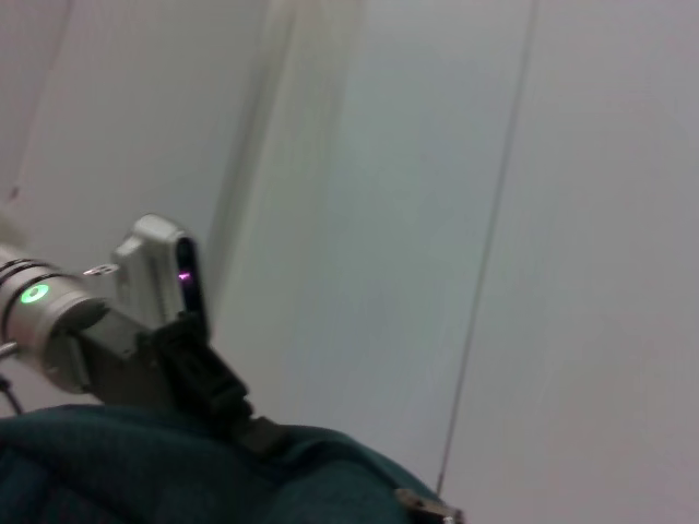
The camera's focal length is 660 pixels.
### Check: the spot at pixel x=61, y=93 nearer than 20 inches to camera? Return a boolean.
false

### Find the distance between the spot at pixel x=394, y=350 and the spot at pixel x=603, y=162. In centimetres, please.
Roughly 31.2 centimetres.

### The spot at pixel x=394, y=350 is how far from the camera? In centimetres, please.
76.0 centimetres.

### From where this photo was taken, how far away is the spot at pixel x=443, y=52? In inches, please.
I'd estimate 32.2 inches.

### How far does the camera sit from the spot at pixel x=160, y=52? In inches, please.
Around 55.0 inches.

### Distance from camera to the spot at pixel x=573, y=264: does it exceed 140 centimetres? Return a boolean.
false

